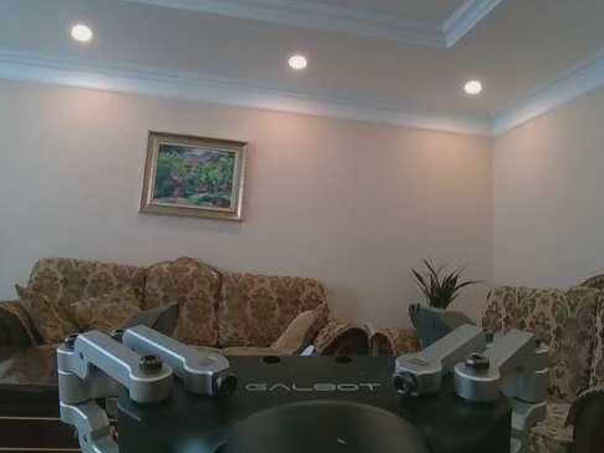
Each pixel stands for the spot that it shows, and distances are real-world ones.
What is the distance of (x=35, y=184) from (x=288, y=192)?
1.846 metres

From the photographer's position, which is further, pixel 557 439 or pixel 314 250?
pixel 314 250

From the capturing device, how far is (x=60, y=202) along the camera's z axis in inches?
132.50

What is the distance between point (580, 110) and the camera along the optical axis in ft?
10.984

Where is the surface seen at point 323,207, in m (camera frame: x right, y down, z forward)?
(0.161, -0.154, 3.835)

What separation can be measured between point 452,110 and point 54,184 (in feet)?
10.636

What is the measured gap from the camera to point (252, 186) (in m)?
3.718

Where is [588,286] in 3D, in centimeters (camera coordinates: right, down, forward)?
(129.9, 27.3, 229.4)

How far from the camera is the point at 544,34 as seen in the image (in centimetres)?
295.0

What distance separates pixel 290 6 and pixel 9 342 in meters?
2.459

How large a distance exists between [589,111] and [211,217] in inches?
106.01

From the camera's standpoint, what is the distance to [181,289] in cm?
324.3

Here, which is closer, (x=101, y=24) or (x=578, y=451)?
(x=578, y=451)

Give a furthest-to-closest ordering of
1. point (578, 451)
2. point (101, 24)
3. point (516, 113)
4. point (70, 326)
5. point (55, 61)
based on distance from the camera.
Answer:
point (516, 113) → point (55, 61) → point (101, 24) → point (70, 326) → point (578, 451)

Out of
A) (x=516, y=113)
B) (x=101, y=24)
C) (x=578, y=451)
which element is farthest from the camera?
(x=516, y=113)

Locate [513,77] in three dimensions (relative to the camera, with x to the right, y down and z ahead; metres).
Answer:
(1.533, -1.083, 3.556)

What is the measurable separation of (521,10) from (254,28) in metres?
1.541

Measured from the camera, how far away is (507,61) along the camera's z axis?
130.71 inches

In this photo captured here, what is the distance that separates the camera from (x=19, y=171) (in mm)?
3318

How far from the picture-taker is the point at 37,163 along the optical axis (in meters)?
3.356

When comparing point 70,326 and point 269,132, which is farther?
point 269,132

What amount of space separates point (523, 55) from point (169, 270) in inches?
108.55

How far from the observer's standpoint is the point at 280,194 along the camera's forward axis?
3.765 m
